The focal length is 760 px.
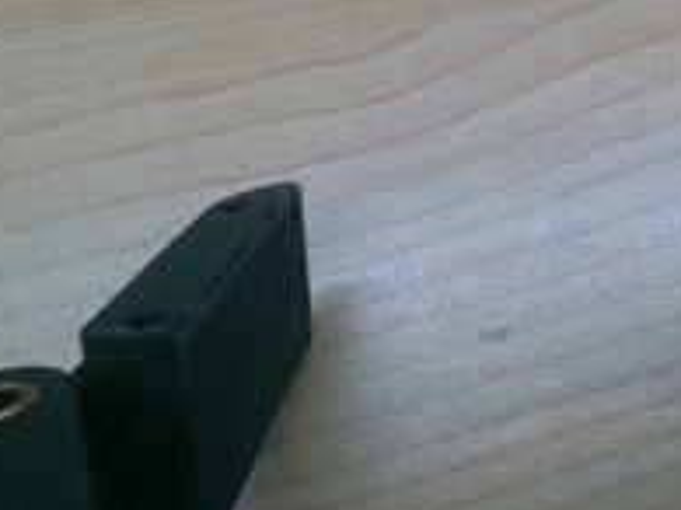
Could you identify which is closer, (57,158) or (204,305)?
(204,305)

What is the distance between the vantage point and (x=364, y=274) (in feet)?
0.39

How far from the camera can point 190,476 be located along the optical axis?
7.2 centimetres

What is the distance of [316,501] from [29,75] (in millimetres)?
89

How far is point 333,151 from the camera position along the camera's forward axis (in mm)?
128

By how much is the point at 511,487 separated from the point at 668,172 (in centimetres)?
5.5

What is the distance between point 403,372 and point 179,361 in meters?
0.05

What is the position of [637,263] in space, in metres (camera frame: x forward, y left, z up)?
(0.112, -0.046, -0.002)

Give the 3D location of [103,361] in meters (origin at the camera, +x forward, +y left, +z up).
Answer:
(0.069, 0.019, -0.009)

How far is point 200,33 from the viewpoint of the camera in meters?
0.14

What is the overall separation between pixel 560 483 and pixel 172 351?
0.06 meters

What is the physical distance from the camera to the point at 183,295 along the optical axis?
0.07 m

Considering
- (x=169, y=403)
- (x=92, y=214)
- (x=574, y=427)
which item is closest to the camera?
(x=169, y=403)

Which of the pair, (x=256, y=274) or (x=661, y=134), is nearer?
(x=256, y=274)

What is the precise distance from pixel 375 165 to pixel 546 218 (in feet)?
0.10

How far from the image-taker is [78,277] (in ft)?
0.42

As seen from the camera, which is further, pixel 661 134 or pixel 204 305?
pixel 661 134

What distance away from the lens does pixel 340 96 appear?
131 mm

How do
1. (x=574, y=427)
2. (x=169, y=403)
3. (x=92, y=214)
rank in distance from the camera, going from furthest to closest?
(x=92, y=214)
(x=574, y=427)
(x=169, y=403)

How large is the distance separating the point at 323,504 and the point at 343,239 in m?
0.04

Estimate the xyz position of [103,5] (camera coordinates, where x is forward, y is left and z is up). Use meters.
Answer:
(0.147, 0.043, 0.046)

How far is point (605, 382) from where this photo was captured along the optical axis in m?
0.11

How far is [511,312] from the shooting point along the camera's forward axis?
113 millimetres
